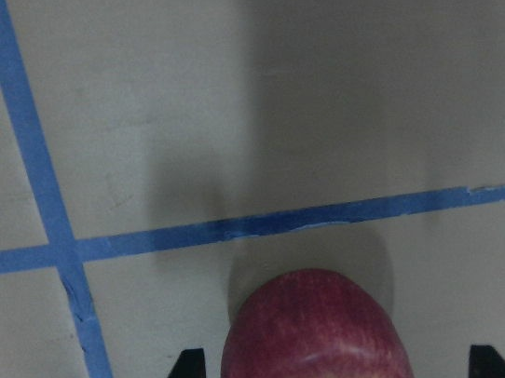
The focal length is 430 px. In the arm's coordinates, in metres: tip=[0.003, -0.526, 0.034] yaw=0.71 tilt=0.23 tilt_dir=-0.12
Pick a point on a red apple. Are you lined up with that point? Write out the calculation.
Red apple: at (315, 353)
Going straight down, the gripper lands at: (334, 356)
Offset right in the picture ≈ -0.010 m
Offset up in the picture ≈ 0.011 m
Picture right, in the arm's axes = (cos(yaw), sin(yaw)) = (cos(0.71), sin(0.71)) = (0.758, 0.652)
Picture up, in the arm's axes = (-sin(yaw), cos(yaw)) = (-0.652, 0.758)
Move = offset right * picture right + offset up * picture up = -0.010 * (0.758, 0.652) + 0.011 * (-0.652, 0.758) = (-0.015, 0.002) m
New position = tip + move = (0.003, -0.526) + (-0.015, 0.002) = (-0.012, -0.524) m
Length of the move = sqrt((-0.015)^2 + 0.002^2) = 0.015 m
Lined up (within 0.02 m)? 0.015 < 0.02, so yes
